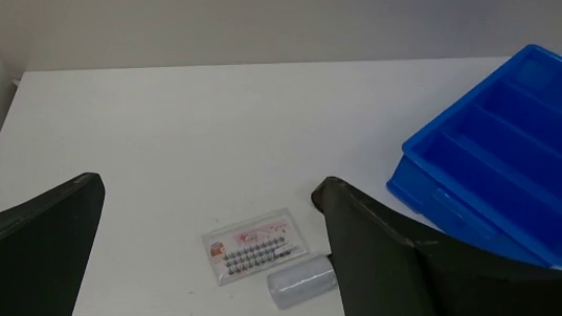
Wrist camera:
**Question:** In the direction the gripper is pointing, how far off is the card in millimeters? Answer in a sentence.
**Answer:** That'd be 136 millimeters.

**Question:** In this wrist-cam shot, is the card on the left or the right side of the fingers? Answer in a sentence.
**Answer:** It's right for the card.

